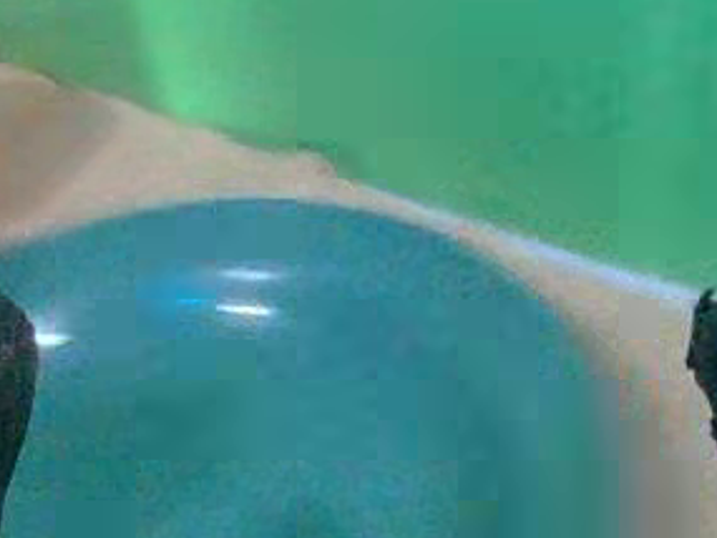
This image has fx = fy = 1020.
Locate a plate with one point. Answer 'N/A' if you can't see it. x=270, y=461
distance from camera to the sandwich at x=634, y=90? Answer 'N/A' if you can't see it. N/A
